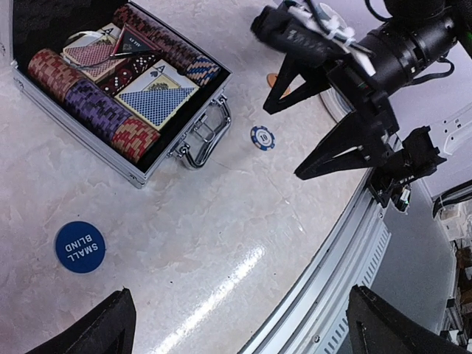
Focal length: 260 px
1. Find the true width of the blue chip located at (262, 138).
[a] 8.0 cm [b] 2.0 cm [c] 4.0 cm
[c] 4.0 cm
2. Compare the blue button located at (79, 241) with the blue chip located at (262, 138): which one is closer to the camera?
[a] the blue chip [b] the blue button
[b] the blue button
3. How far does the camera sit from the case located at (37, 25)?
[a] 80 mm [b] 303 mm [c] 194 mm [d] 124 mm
[c] 194 mm
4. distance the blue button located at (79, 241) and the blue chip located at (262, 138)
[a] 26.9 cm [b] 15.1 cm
[a] 26.9 cm
